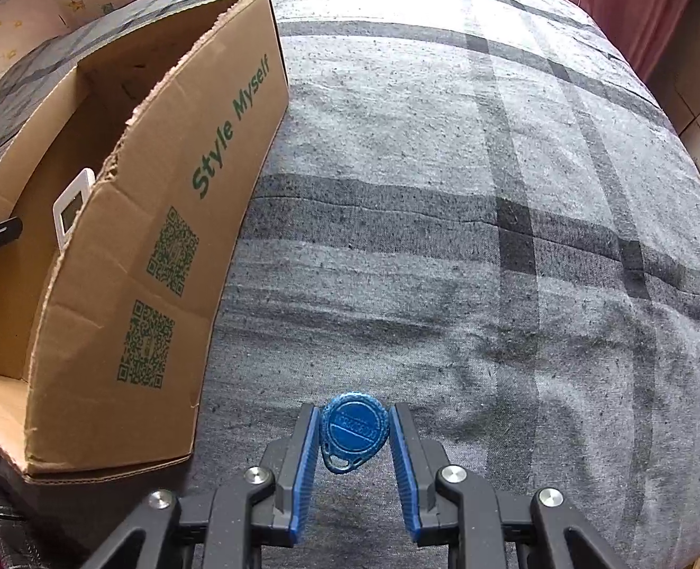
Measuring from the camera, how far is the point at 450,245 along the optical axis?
7.61 inches

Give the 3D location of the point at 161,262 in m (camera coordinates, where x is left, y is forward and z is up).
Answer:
(0.080, 0.123, 0.012)

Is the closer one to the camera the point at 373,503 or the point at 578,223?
the point at 373,503

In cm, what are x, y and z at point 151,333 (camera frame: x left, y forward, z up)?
(8.4, 11.9, -1.8)

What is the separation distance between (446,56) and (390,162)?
0.195 m

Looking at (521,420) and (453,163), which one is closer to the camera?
(521,420)

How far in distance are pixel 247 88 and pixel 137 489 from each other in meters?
0.259

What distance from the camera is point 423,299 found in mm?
181

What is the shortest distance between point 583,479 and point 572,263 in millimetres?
142

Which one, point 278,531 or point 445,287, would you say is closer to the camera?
point 278,531

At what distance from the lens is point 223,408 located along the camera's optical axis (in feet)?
0.522

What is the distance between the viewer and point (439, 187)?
211 mm

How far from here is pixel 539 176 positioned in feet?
0.704

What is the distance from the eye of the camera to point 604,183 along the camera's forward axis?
216 mm

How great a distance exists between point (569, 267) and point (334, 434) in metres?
0.187

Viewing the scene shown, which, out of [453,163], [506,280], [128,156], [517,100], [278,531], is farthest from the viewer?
[517,100]

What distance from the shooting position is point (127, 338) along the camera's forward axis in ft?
0.337

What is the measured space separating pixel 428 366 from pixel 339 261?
0.078m

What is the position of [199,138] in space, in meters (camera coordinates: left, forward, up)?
(0.073, 0.136, 0.073)

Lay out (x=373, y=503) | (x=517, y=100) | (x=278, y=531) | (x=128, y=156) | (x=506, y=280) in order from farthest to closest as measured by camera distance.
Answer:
(x=517, y=100), (x=506, y=280), (x=373, y=503), (x=128, y=156), (x=278, y=531)

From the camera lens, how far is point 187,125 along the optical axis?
0.409ft

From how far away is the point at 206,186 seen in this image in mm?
151

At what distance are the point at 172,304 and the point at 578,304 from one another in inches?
9.20
